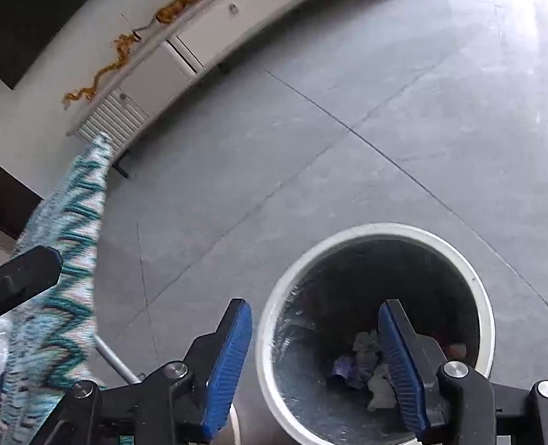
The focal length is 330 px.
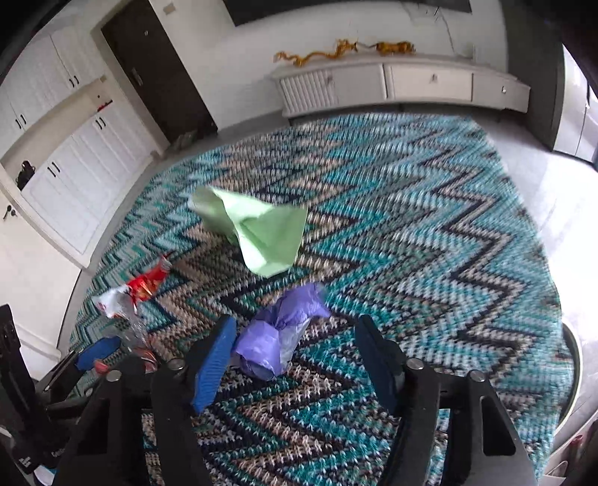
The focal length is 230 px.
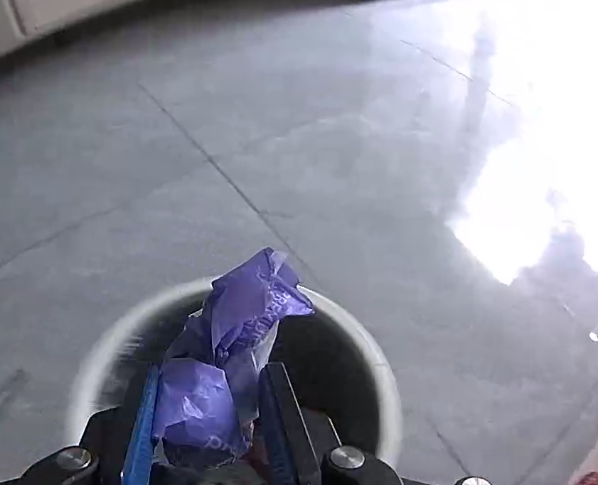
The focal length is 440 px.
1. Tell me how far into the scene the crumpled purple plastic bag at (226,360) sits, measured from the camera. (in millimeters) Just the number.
115
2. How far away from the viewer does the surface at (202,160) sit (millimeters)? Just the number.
890
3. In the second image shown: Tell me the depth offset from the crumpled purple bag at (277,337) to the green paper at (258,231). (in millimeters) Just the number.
43
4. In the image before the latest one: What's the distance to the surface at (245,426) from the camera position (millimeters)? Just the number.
118
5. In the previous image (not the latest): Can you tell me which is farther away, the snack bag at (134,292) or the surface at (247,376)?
snack bag at (134,292)
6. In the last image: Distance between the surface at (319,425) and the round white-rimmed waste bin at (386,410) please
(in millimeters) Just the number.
237
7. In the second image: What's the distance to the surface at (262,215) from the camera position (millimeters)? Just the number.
163
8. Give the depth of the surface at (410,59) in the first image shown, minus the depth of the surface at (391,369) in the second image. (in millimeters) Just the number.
806
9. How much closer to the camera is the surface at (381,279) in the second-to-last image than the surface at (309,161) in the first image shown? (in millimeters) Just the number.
723
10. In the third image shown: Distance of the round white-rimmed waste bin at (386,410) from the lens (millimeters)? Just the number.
305
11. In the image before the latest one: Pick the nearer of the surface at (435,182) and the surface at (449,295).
surface at (449,295)
